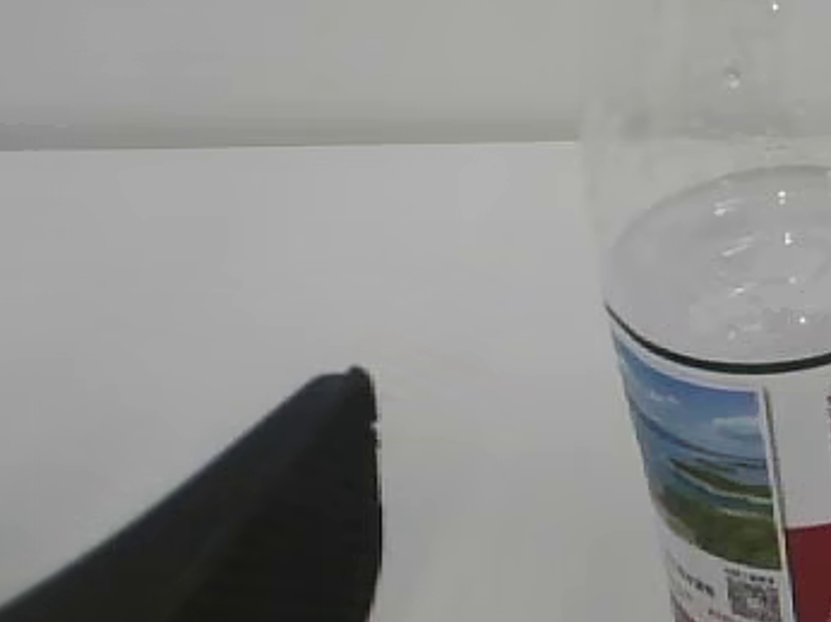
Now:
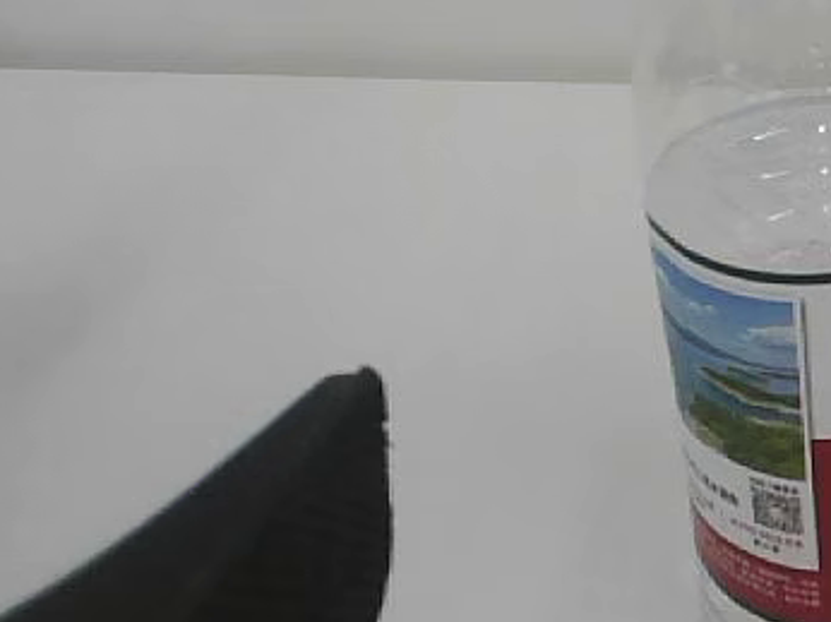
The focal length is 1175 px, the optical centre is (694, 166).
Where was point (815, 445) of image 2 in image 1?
[789, 534]
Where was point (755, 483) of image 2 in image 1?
[730, 574]
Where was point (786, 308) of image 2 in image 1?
[749, 398]
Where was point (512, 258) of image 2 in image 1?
[488, 329]
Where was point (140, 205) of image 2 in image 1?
[109, 292]
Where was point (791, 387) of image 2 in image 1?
[760, 477]
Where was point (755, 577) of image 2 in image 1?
out of view
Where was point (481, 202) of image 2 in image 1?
[455, 273]
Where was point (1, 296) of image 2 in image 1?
out of view
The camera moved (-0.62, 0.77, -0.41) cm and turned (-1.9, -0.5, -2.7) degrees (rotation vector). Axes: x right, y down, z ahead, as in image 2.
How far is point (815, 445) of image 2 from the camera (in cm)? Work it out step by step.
Same point in image 1: (789, 534)
Lens distortion: small
Corrected for the turn = (789, 534) rotated by (1.9, 0.5, 2.7) degrees = (782, 496)
Disparity in y = 496 − 445 = 51 px
Pixels from centre = 496 − 166 = 330 px
Depth = (focal length × move down − pixels from centre × move ahead) / disparity = (1175 × 0.77 − 330 × (-0.41)) / 51 = (904.75 − (-135.3)) / 51 = 1040.05 / 51 = 20.4 cm
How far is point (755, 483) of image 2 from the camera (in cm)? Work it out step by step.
Same point in image 1: (730, 574)
Lens distortion: small
Corrected for the turn = (730, 574) rotated by (1.9, 0.5, 2.7) degrees = (722, 532)
Disparity in y = 532 − 483 = 49 px
Pixels from centre = 532 − 166 = 366 px
Depth = (focal length × move down − pixels from centre × move ahead) / disparity = (1175 × 0.77 − 366 × (-0.41)) / 49 = (904.75 − (-150.06)) / 49 = 1054.81 / 49 = 21.5 cm
